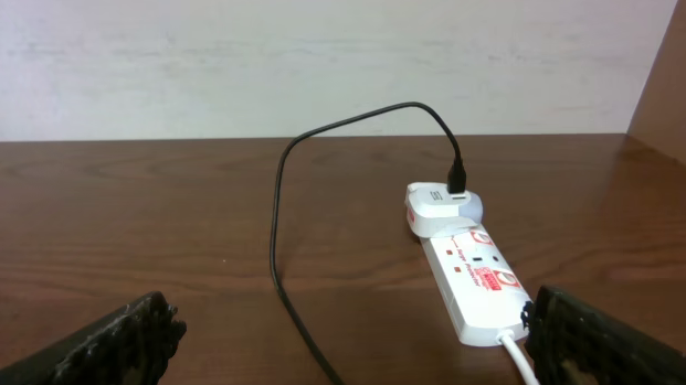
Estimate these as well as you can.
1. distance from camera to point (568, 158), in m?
It's about 0.536 meters away.
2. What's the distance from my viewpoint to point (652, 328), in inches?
It's roughly 11.2 inches from the lens.
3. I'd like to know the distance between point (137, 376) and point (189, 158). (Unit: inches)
Straight line: 20.0 inches.
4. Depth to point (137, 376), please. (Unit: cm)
It's about 8.1 centimeters away.
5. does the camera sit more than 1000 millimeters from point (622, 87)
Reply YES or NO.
NO.
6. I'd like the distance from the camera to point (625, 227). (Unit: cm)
39.4 centimeters or so.
